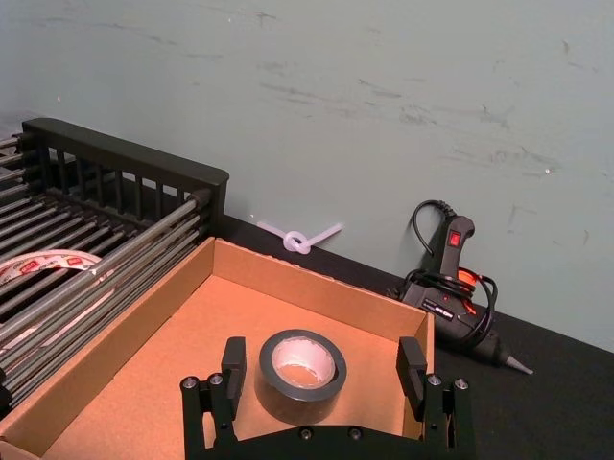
Input: Give me the range from the camera to the silver tape seen at (302, 375).
Output: 10.9 in
Input: camera to pixel (575, 35) longer than camera to pixel (438, 137)?
Output: no
Input: which is nearer, pixel (495, 238) or pixel (558, 402)
Output: pixel (558, 402)
Input: From where the camera stands, is pixel (35, 130) or pixel (437, 405) closer?
Output: pixel (437, 405)
Input: At what distance from the camera does pixel (143, 26) appear?
Output: 15.5 in
Input: What's the as-the-crow-flies distance from the silver tape seen at (302, 375) to pixel (495, 238)?
Output: 8.8 in
